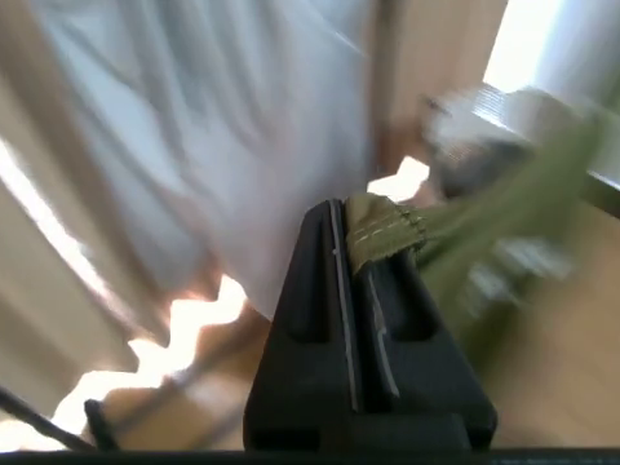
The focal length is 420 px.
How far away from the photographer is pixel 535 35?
1.137 meters

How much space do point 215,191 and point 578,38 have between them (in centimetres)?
108.4

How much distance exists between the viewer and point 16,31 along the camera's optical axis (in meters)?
0.516

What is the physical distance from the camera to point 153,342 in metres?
1.009

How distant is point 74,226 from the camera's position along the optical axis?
67.7 cm

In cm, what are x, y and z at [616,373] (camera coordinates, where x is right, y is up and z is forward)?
(74.1, -34.2, 100.1)

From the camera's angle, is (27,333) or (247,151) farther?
(27,333)

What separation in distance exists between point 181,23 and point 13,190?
38.7cm

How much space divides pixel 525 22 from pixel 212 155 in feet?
3.455

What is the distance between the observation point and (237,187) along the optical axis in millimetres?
534

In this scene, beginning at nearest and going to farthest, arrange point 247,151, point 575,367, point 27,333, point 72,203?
point 247,151, point 72,203, point 27,333, point 575,367

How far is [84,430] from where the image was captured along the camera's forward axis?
0.954 meters

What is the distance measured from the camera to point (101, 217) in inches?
28.40

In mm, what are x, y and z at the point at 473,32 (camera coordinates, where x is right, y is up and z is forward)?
(438, 537, 1115)

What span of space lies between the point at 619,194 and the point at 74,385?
1570 mm

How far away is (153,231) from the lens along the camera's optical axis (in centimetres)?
77.5

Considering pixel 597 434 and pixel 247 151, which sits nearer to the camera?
pixel 247 151

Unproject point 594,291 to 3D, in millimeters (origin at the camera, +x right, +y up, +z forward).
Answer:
(781, -161, 1138)

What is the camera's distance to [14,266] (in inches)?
27.18

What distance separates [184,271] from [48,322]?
270 millimetres

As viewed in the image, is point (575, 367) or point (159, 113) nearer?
point (159, 113)

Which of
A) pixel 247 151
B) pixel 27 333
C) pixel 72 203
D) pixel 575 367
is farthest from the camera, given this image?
pixel 575 367

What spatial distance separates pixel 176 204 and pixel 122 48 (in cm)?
22.0
